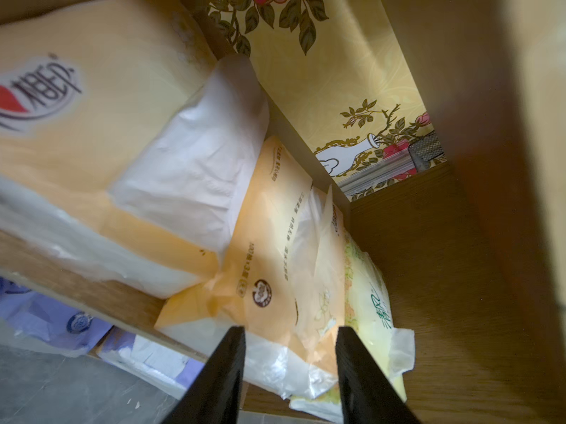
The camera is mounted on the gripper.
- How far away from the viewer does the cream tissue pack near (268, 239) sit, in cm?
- Approximately 12.3 cm
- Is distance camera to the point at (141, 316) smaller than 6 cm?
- Nope
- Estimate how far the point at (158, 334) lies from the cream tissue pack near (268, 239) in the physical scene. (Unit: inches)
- Approximately 2.7 in
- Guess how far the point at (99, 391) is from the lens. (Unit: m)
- Approximately 0.222 m
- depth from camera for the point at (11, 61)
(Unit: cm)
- Approximately 6.6 cm
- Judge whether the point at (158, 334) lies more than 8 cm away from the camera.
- Yep
